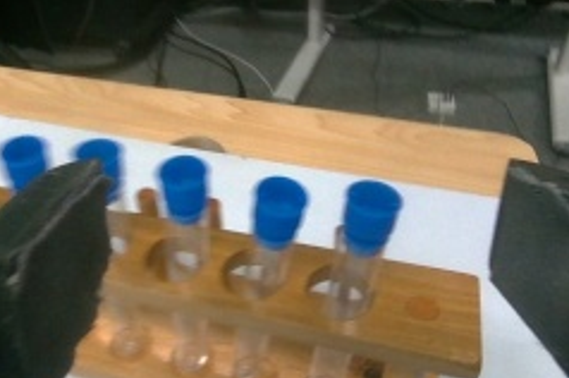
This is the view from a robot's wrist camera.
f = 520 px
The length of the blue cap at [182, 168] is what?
2.2 centimetres
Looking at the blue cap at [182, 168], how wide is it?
1.3 centimetres
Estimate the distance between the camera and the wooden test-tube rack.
16.2 centimetres
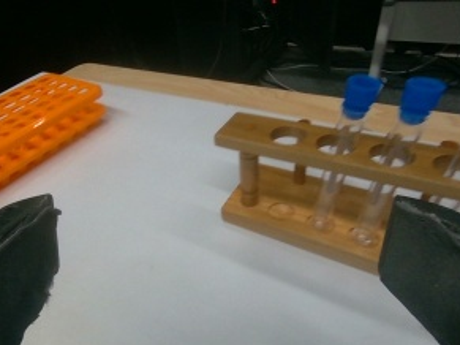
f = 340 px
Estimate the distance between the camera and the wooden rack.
27.2 centimetres
